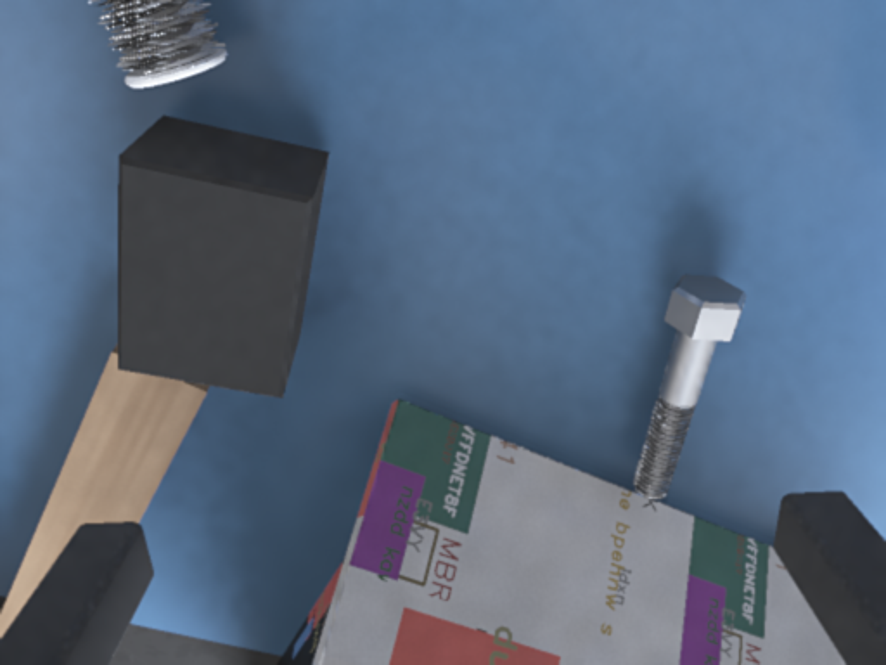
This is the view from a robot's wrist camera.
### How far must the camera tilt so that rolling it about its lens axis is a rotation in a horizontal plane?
around 32°

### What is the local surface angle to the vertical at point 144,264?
around 90°

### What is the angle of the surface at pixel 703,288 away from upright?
around 0°

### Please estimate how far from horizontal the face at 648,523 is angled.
around 55°

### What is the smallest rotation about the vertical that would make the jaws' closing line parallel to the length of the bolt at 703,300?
around 83°

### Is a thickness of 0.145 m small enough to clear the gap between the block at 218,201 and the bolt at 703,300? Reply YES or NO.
NO

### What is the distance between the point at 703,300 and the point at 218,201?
around 0.107 m

